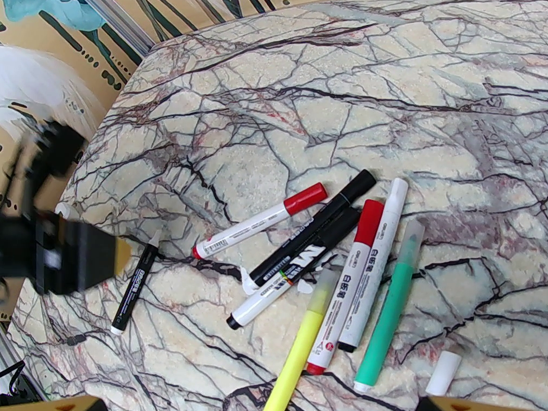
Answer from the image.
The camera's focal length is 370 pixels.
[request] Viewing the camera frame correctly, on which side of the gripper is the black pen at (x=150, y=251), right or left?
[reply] left
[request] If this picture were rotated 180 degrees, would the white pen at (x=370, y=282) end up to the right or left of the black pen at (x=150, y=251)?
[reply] left
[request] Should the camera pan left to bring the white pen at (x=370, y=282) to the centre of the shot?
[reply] no
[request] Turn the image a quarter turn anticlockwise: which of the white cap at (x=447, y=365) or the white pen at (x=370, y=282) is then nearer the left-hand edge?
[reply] the white pen
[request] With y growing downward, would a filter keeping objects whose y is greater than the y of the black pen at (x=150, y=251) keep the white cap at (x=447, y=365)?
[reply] yes
